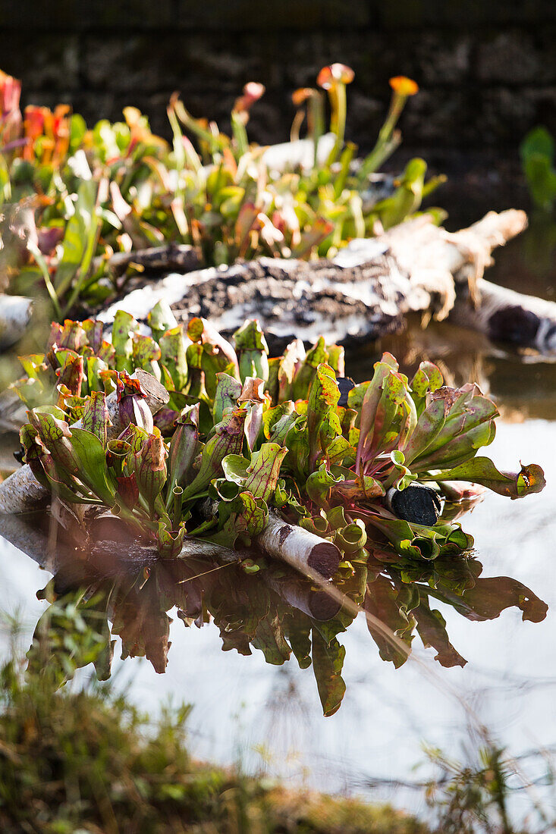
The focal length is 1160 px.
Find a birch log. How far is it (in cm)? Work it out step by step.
Pixel: (335, 283)
Edges: (102, 319), (526, 223)
Size in pixels = √((526 - 102)² + (319 - 223)²) = 435 px
Physical size ≈ 75.0 cm
Depth = focal length · physical size / size in pixels = 1160 · 75.0 / 435 = 200.0 cm
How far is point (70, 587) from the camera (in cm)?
137.9
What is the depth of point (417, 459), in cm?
147.7
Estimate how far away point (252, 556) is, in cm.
143.2
